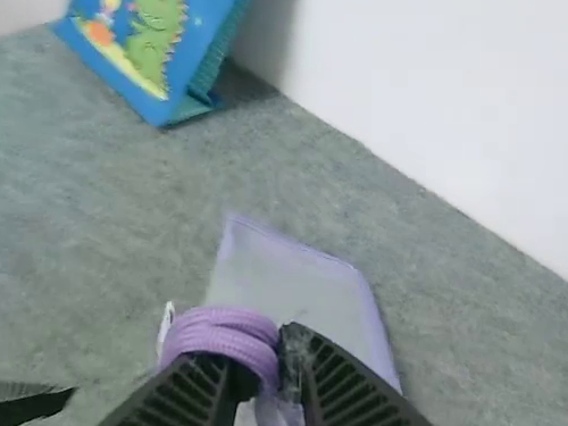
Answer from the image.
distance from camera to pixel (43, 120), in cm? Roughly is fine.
51 centimetres.
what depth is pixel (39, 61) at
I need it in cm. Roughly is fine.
Estimated at 58 centimetres.
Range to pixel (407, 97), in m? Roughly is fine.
Pixel (407, 97) sits about 0.49 metres away.
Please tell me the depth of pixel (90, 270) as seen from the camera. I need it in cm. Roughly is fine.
It's roughly 40 centimetres from the lens.
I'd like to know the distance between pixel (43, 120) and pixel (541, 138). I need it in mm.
About 457 millimetres.
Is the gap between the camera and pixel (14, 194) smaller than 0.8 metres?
Yep
